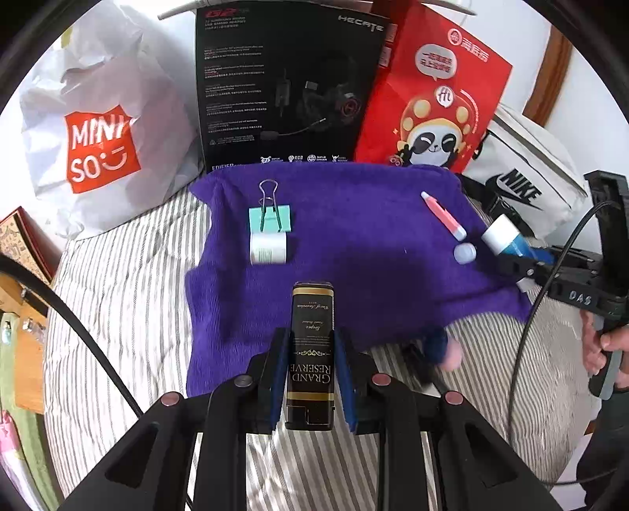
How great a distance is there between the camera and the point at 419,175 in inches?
11.87

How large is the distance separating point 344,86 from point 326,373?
0.294 metres

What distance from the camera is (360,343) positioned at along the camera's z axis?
7.49 inches

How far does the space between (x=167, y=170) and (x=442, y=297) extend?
333mm

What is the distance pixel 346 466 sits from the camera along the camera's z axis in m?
0.139

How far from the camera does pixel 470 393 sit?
0.578 ft

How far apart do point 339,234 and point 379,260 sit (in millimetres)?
50

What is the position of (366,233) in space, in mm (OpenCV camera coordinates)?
(62, -44, 259)

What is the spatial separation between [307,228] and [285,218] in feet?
0.087

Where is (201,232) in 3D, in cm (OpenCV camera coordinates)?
(-11.8, -4.3, 23.8)

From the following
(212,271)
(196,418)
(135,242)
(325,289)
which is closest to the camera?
(196,418)

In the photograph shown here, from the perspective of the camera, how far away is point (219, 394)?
2.59 inches

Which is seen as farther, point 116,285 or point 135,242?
point 135,242

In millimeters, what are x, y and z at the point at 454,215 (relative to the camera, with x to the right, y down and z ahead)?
(210, -85, 301)

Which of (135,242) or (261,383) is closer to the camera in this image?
(261,383)

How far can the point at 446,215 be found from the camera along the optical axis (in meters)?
0.283

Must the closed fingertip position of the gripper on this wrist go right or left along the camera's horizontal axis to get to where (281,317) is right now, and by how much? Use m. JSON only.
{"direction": "left", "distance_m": 0.023}

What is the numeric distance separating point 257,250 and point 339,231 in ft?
0.318

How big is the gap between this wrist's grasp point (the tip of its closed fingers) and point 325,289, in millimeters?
27

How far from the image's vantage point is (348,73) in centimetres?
20.7

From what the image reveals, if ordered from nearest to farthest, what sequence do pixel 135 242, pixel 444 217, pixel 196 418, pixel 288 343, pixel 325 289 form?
1. pixel 196 418
2. pixel 288 343
3. pixel 325 289
4. pixel 135 242
5. pixel 444 217

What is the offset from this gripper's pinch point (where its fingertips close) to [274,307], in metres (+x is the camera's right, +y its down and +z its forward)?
(-0.030, -0.006, 0.067)

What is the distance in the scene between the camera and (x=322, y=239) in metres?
0.245

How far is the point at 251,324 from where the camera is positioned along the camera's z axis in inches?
7.00

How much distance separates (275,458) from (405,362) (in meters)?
0.133

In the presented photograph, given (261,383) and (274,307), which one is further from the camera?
(274,307)

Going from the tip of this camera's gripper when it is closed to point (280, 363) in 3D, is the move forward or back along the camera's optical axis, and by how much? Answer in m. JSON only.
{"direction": "back", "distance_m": 0.041}
